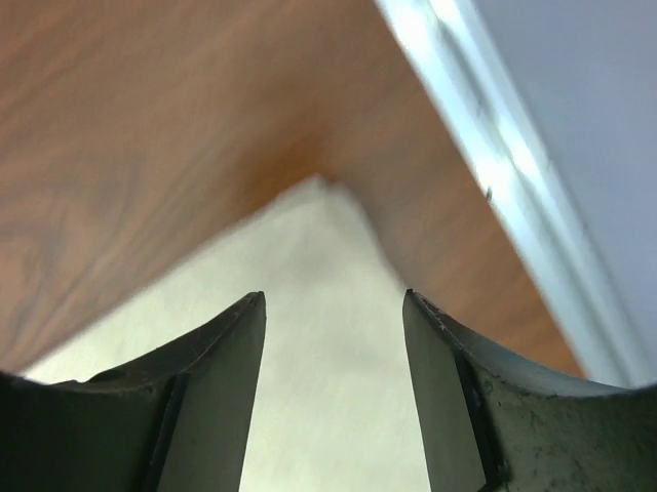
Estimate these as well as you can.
From this vantage point, how far off is point column 605, row 27? 18.0cm
Camera-to-point column 640, row 178 range? 20.6cm
which is deeper point column 165, row 72 or point column 559, row 316 point column 559, row 316
